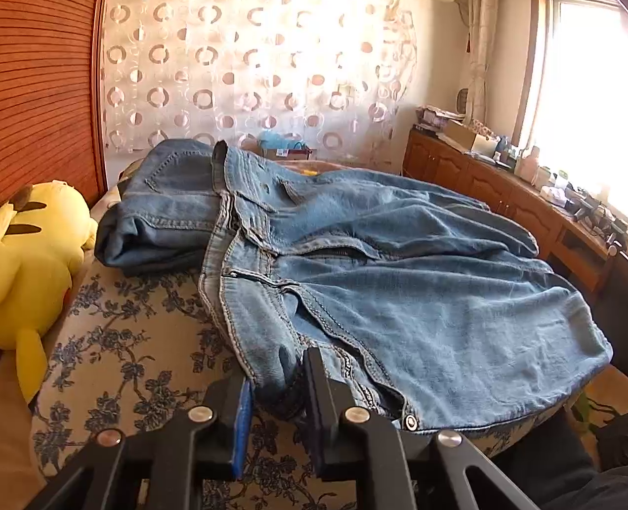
Query: Guess how far the yellow plush toy at x=22, y=266 is from the lens.
1: 970 mm
2: 577 mm
3: 1630 mm
4: 343 mm
Result: 4
Query: Guess how far the blue-flowered cushion at x=126, y=345 is from the lens.
1: 364 mm
2: 193 mm
3: 55 mm
4: 103 mm
Result: 2
Query: Guess how far the spot at x=60, y=71 is from the lens.
1: 566 mm
2: 383 mm
Result: 1
Query: Guess how far the spot at x=23, y=256 is from the lens.
1: 770 mm
2: 355 mm
3: 1671 mm
Result: 2
